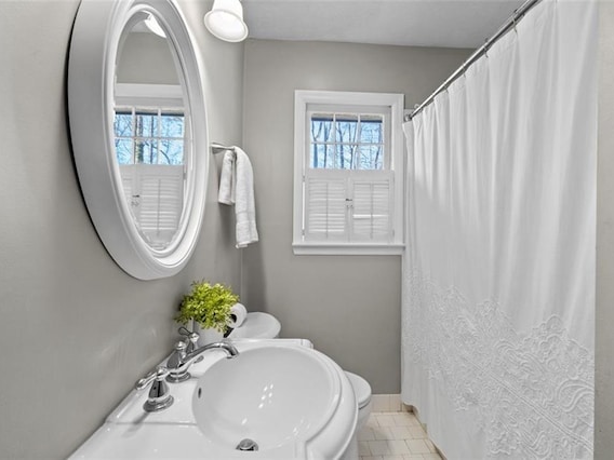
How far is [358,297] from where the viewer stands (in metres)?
2.16

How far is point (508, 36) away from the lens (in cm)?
109

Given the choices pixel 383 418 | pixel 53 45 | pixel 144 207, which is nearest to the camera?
pixel 53 45

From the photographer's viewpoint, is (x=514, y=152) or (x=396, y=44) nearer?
(x=514, y=152)

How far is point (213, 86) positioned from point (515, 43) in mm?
1190

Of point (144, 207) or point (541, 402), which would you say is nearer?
point (144, 207)

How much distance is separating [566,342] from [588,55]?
2.47ft

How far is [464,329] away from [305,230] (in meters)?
1.13

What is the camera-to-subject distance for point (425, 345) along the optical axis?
1.79 m

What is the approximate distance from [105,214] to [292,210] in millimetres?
1553

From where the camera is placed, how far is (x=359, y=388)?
1.59 meters

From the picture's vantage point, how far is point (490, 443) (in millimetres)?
1186

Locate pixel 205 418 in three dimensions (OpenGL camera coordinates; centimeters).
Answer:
(-26, -49, -83)

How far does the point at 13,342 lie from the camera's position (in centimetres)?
45

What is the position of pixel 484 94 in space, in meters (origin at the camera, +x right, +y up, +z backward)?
(0.68, 0.52, -1.22)

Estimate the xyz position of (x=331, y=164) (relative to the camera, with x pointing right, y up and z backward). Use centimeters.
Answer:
(17, 45, -220)

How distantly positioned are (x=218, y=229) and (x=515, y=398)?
4.41 ft

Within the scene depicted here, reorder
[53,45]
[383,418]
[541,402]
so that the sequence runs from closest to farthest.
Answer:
[53,45], [541,402], [383,418]

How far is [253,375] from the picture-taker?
104 centimetres

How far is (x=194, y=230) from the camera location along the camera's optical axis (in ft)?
3.62

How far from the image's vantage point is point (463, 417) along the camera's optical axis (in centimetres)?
138

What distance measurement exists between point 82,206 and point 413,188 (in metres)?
1.80

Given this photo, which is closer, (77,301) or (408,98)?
(77,301)
